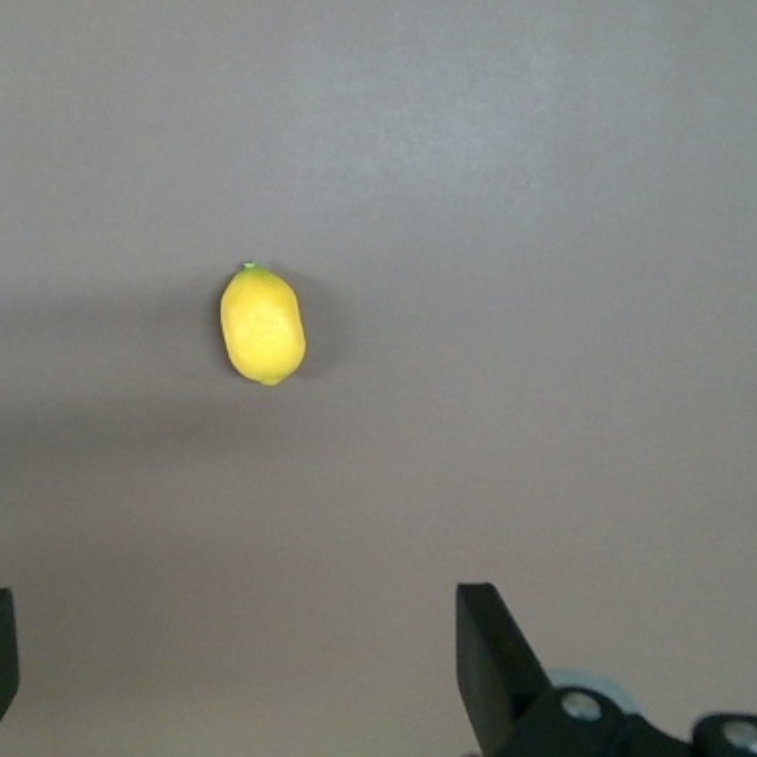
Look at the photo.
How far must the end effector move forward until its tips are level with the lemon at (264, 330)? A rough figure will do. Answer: around 38 centimeters
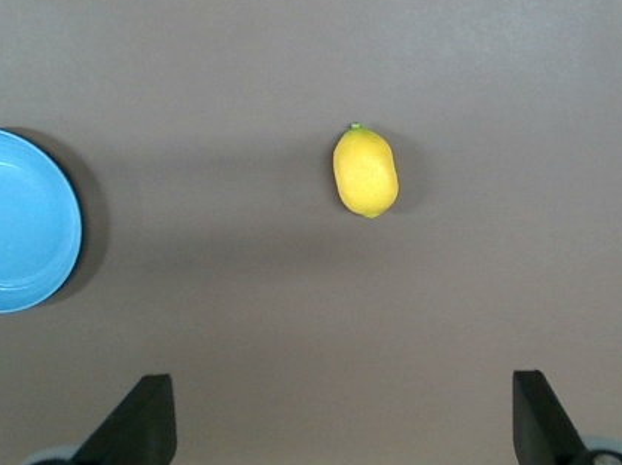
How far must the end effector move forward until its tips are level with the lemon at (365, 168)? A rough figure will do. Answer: around 38 centimeters
